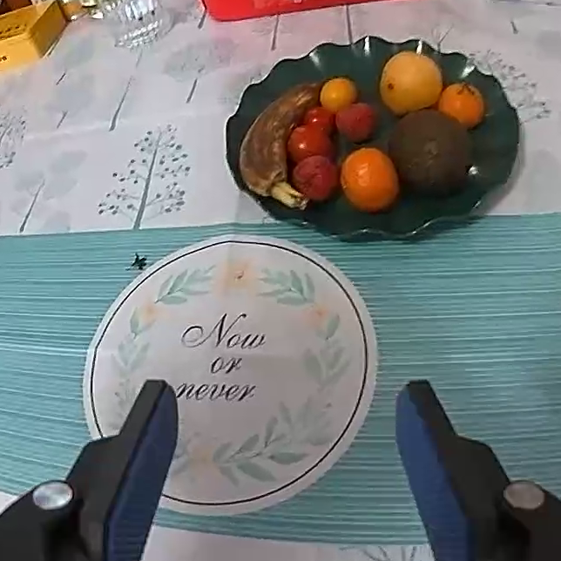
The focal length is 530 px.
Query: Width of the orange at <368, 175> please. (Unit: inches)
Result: Maybe 1.6 inches.
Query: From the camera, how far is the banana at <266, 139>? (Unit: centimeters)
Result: It's about 40.0 centimeters away.
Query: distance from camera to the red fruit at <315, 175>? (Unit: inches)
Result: Around 15.1 inches.
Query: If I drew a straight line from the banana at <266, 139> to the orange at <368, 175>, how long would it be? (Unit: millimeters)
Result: My estimate is 88 millimeters.
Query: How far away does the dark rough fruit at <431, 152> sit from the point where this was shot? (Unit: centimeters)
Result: The camera is 34.9 centimeters from the dark rough fruit at <431, 152>.
